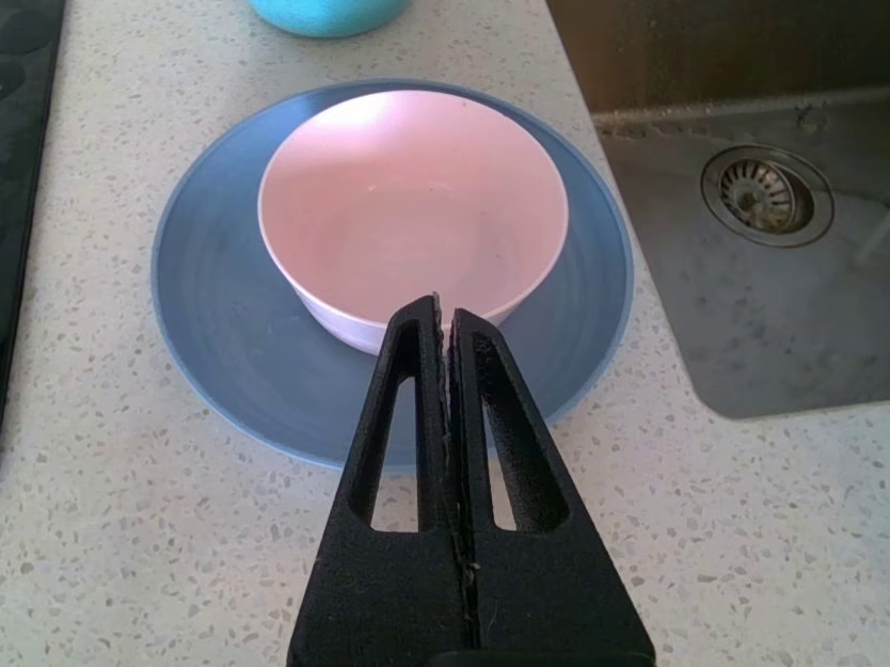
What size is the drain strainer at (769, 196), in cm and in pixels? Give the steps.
Physical span ≈ 11.2 cm
Edges: (705, 167), (829, 223)
Span in pixels = √((829 − 705)² + (223 − 167)²) = 136 px
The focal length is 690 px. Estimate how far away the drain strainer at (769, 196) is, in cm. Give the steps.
Depth = focal length × physical span / span in pixels = 690 × 11.2 / 136 = 56.8 cm
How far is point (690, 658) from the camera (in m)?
0.232
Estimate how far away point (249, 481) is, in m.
0.254
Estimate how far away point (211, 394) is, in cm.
24.2
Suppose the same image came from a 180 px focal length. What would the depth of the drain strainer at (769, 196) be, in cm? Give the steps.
Depth = focal length × physical span / span in pixels = 180 × 11.2 / 136 = 14.8 cm
